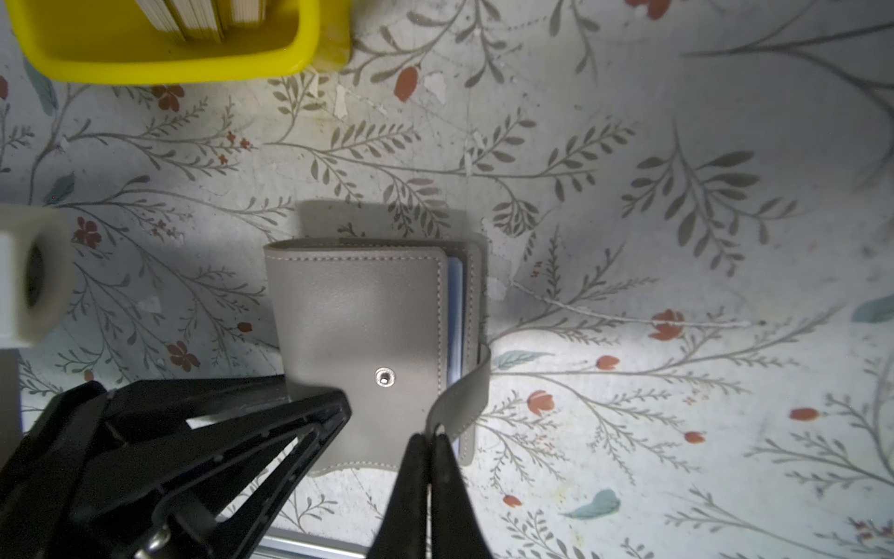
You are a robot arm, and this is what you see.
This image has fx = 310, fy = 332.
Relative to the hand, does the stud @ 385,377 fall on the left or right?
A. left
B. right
A
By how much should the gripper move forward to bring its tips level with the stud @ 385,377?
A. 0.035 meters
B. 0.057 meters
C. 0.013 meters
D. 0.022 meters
A
